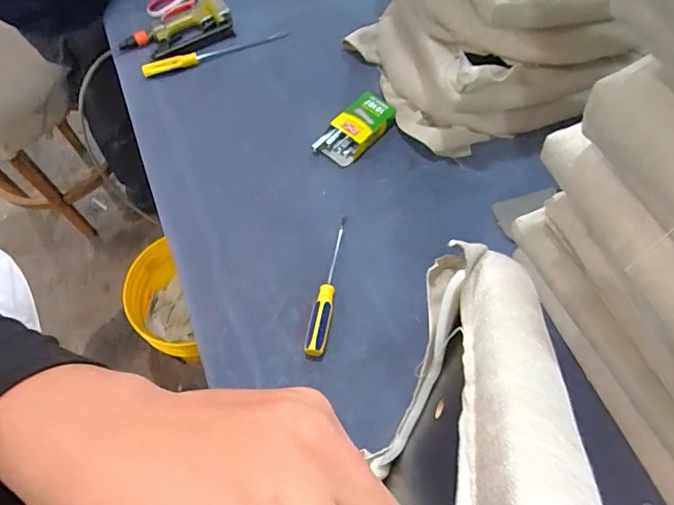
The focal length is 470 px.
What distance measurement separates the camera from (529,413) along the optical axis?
0.263 m

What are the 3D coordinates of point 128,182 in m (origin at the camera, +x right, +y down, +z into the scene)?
(-0.706, -0.238, 1.597)

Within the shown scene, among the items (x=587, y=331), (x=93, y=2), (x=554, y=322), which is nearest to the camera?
(x=587, y=331)

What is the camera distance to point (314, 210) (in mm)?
826

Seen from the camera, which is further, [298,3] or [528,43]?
[298,3]

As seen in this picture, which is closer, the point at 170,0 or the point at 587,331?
the point at 587,331

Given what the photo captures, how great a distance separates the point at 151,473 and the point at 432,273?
1.249ft

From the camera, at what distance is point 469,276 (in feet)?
1.484

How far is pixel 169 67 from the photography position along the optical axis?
0.988 meters

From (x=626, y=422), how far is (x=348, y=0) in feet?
3.146

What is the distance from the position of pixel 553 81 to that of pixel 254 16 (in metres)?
0.629

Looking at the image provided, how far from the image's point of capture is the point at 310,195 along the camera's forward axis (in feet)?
2.739

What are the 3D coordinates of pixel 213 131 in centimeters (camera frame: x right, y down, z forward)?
(-24.1, -23.6, 92.2)

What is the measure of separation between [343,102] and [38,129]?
856 mm

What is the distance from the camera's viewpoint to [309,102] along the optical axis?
935 millimetres

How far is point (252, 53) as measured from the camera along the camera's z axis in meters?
1.019

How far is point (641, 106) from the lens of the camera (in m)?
0.402

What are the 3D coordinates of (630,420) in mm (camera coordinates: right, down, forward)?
(406, 233, 651)

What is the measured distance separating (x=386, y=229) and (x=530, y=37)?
37.3cm

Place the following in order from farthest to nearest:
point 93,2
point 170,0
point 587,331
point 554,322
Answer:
point 170,0 → point 93,2 → point 554,322 → point 587,331

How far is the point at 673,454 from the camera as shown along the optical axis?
59.2 cm

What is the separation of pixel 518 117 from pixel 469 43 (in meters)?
0.156

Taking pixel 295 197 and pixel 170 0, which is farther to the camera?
pixel 170 0
